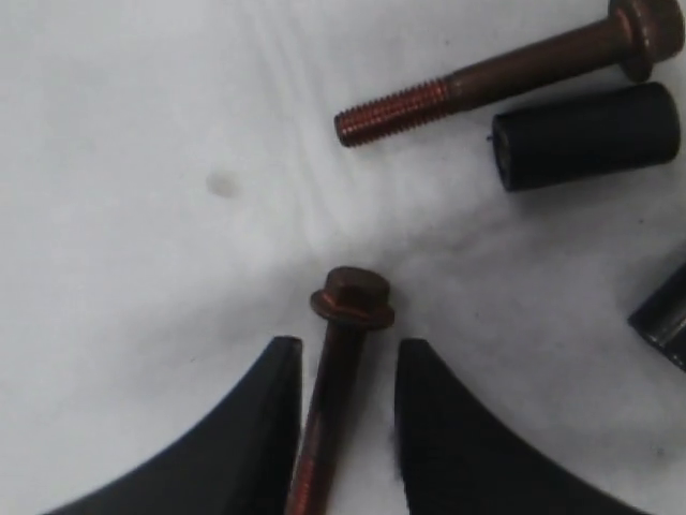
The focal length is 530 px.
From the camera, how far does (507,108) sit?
12.2cm

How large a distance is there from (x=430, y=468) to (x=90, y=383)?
0.104m

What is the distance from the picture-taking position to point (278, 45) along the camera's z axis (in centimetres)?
13.0

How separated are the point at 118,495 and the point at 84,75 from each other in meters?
0.113

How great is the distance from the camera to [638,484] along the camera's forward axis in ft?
0.420

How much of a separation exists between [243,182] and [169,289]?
35mm

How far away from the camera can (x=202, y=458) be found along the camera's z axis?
70 mm

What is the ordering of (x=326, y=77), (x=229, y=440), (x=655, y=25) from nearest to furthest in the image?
(x=229, y=440)
(x=655, y=25)
(x=326, y=77)

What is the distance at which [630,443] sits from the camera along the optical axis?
0.127 metres

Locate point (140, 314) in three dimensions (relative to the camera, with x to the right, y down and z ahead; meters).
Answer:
(-0.054, 0.021, 0.143)

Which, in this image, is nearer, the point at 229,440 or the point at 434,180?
the point at 229,440

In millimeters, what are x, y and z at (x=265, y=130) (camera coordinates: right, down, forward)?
(-20, -26, 132)

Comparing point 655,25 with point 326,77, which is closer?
point 655,25

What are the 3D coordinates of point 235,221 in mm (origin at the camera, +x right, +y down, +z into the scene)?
(-28, -3, 136)

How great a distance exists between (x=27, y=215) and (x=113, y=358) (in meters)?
0.045

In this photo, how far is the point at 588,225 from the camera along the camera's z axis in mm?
123

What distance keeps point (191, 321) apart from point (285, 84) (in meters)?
0.066

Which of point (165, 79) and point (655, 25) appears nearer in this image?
point (655, 25)

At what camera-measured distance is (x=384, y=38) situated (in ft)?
0.412

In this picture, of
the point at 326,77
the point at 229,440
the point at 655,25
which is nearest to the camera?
the point at 229,440

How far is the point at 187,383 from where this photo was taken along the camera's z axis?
0.143 metres

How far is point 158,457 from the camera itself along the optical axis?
71 mm

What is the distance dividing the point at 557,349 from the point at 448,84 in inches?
2.65
